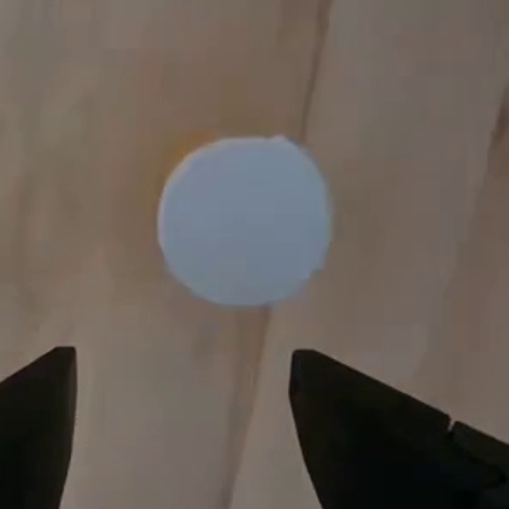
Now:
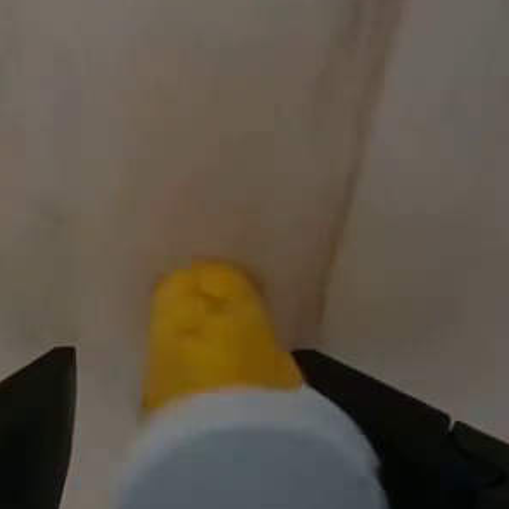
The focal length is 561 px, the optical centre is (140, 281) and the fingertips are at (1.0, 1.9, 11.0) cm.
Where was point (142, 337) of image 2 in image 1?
[155, 234]
